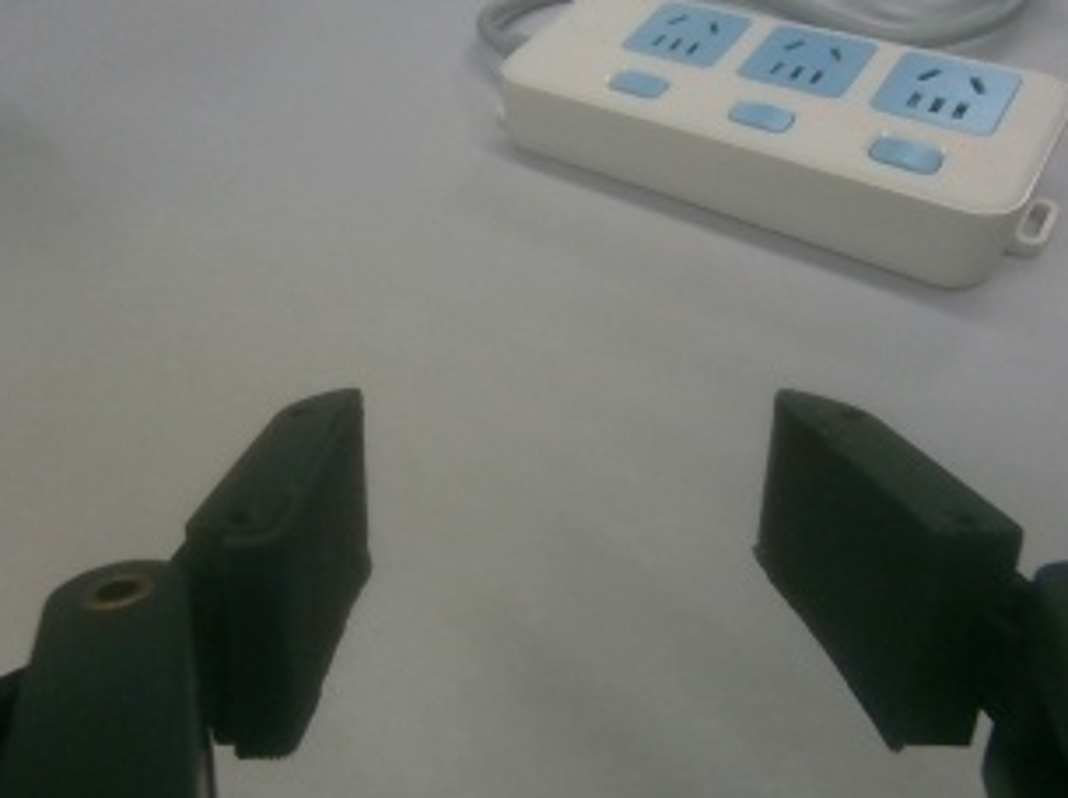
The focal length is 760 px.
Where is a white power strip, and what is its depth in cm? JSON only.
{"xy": [863, 141], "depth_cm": 21.5}
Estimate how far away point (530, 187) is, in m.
0.266
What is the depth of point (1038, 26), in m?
0.289
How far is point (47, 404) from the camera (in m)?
0.233
